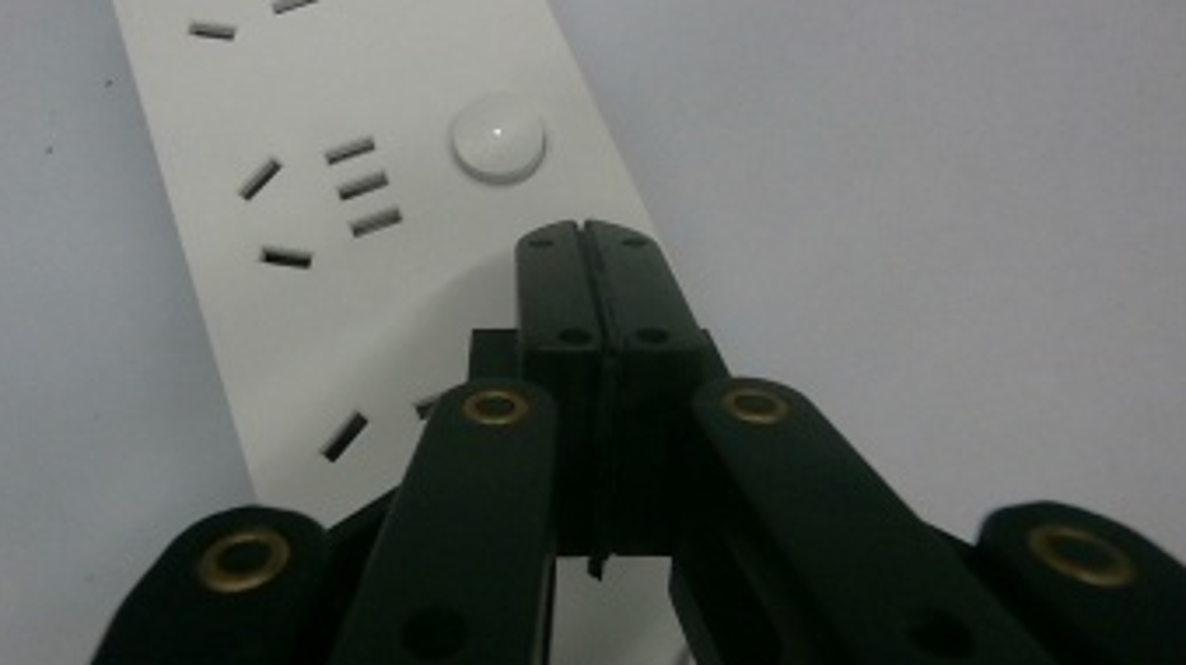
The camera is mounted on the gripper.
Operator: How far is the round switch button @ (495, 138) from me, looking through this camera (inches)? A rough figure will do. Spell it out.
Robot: Five inches
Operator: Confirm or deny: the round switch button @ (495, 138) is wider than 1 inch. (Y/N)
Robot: N
